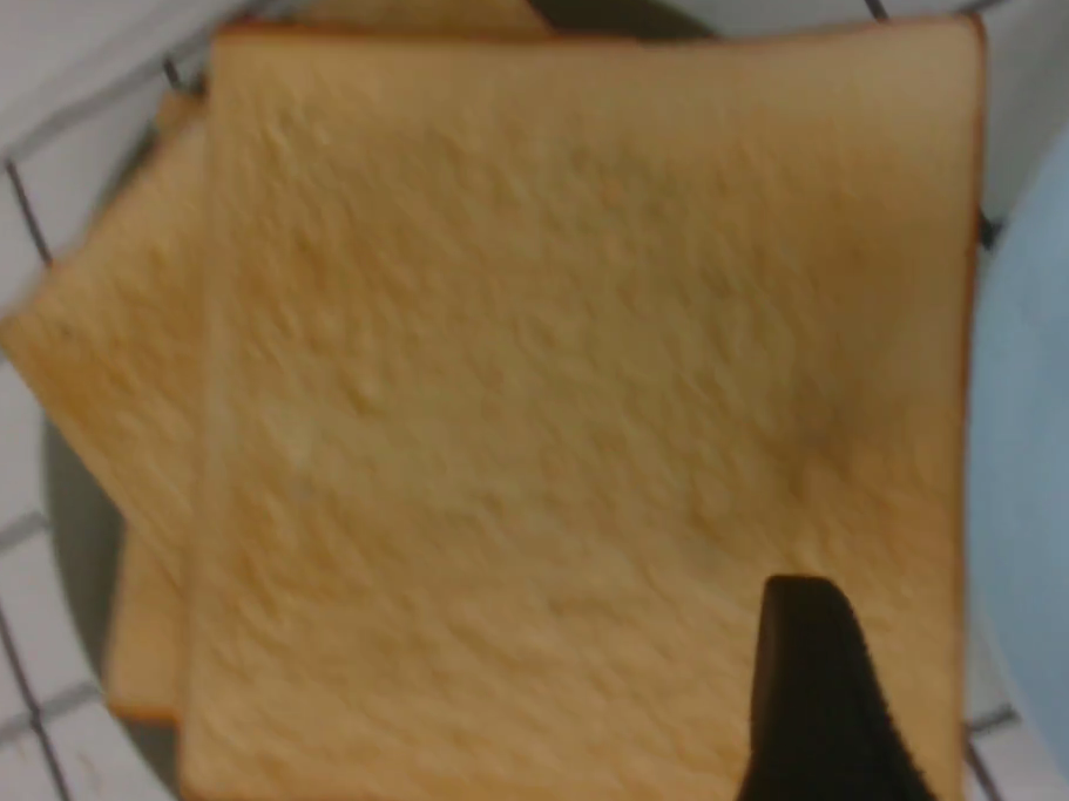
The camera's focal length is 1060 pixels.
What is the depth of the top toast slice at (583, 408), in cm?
17.5
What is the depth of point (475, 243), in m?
0.179
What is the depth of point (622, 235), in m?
0.174
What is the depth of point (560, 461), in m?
0.174
